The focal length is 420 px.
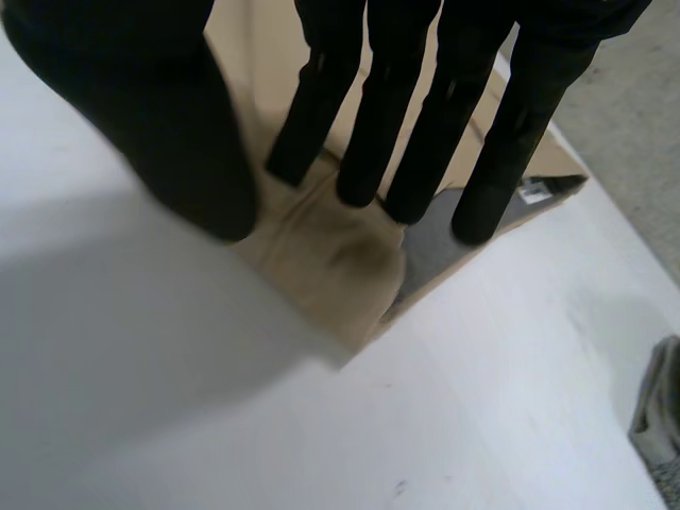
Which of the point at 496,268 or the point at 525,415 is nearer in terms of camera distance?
the point at 525,415

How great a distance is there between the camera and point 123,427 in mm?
101

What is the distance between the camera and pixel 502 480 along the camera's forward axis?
171 mm

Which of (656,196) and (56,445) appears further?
(656,196)

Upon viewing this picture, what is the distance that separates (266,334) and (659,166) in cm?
62.2

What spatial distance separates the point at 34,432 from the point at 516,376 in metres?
0.203

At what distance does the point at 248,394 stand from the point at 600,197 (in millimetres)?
584

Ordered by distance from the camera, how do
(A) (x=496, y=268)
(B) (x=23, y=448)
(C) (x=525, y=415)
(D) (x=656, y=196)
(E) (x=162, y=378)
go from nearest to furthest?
1. (B) (x=23, y=448)
2. (E) (x=162, y=378)
3. (C) (x=525, y=415)
4. (A) (x=496, y=268)
5. (D) (x=656, y=196)

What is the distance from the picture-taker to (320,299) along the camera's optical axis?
153 millimetres

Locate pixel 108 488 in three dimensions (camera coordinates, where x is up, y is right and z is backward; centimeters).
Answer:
(-5.4, -5.2, -9.4)

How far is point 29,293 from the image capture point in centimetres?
10.4

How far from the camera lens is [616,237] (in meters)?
0.490

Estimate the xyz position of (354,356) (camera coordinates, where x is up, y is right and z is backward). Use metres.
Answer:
(-0.039, 0.007, -0.157)

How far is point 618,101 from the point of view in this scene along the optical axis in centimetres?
55.6

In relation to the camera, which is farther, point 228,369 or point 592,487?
point 592,487

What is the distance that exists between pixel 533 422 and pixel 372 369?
0.102m

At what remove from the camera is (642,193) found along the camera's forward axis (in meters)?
0.564

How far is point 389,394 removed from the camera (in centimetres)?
15.8

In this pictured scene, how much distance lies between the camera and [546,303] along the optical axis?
277mm

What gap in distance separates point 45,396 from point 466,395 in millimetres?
156

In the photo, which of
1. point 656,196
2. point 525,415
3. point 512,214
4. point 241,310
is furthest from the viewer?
point 656,196

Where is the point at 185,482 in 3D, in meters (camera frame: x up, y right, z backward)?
(-0.058, -0.038, -0.103)

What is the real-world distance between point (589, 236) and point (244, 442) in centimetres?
41.6
